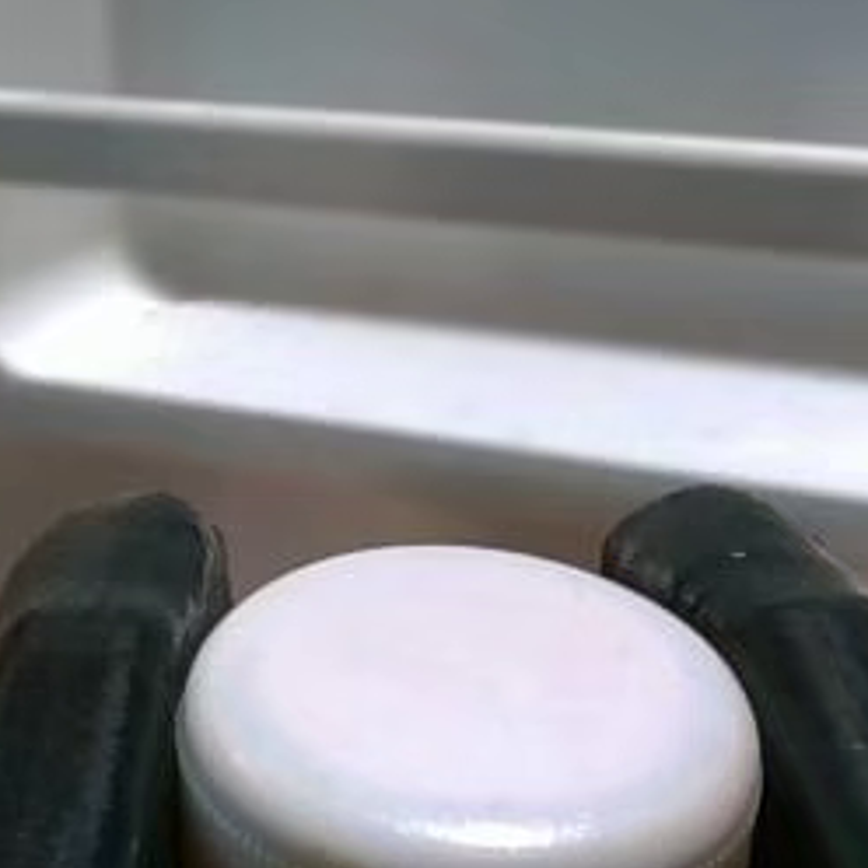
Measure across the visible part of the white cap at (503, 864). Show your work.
Physical span ≈ 2.6 cm
Opposite edges: (187, 864), (743, 864)
Span in the image = 743 - 187 = 556 px
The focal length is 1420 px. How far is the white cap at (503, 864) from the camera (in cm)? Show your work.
Depth = focal length * physical span / span in the image = 1420 * 2.6 / 556 = 6.6 cm
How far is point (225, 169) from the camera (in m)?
0.21
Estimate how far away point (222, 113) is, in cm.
20.9
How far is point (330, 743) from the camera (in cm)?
6.6
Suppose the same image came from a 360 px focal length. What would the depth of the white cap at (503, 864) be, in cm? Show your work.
Depth = focal length * physical span / span in the image = 360 * 2.6 / 556 = 1.7 cm
